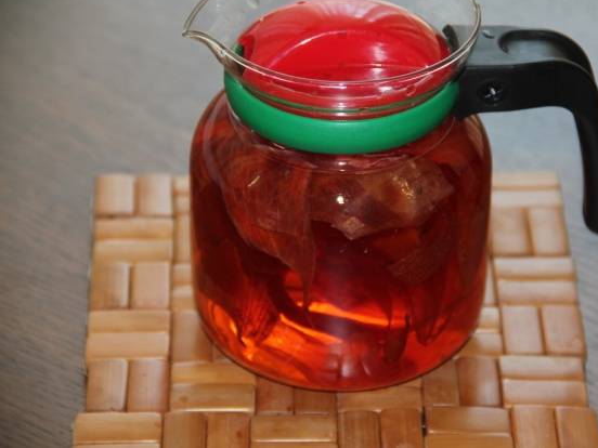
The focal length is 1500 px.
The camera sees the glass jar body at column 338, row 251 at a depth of 62 cm.
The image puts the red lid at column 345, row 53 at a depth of 61 cm.
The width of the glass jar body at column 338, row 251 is 12 cm.
